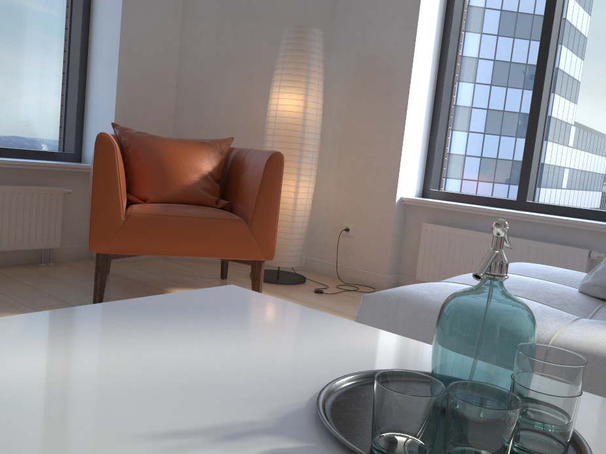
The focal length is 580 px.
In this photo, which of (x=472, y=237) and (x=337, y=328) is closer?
(x=337, y=328)

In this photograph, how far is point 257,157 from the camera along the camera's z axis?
2.91 metres

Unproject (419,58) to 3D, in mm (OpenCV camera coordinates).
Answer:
(717, -1041, 3572)

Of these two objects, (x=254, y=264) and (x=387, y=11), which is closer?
(x=254, y=264)

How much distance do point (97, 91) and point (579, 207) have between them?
9.85 ft

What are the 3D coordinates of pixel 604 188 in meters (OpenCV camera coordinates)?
(1.71, -0.22, 3.31)

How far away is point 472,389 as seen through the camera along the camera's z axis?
66 centimetres

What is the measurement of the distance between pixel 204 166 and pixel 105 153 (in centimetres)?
62

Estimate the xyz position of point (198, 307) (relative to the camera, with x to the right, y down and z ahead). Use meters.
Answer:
(-0.21, 0.16, 1.16)

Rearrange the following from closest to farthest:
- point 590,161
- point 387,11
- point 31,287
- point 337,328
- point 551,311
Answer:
point 337,328
point 551,311
point 31,287
point 590,161
point 387,11

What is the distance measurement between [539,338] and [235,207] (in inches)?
76.1

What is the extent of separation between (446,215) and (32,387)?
312 centimetres

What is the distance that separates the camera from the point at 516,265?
7.60ft

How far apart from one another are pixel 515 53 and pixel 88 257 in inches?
117

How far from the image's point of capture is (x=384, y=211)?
367cm

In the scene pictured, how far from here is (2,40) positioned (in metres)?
3.36

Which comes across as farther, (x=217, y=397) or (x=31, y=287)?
(x=31, y=287)

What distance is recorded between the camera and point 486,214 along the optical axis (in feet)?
10.9

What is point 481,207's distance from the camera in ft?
11.0

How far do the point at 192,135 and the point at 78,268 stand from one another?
3.78 ft

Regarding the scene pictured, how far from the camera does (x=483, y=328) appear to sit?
2.36 ft

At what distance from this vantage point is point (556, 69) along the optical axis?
3453 millimetres

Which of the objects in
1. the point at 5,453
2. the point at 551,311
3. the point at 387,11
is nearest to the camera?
the point at 5,453
